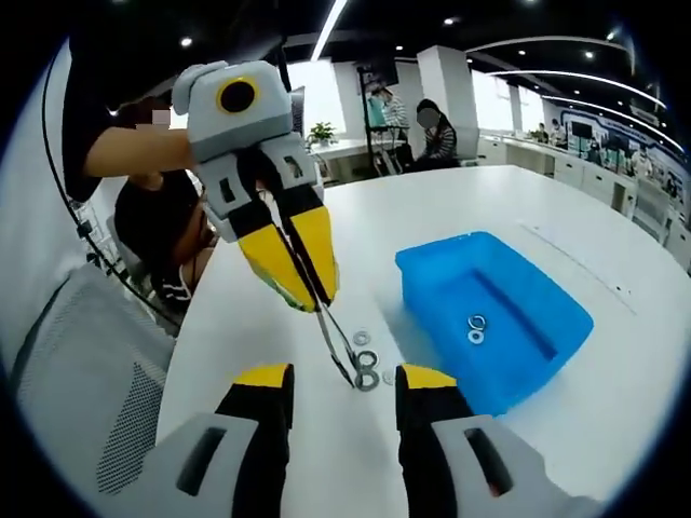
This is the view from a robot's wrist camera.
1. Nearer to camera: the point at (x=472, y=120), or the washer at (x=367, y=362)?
The washer at (x=367, y=362) is in front.
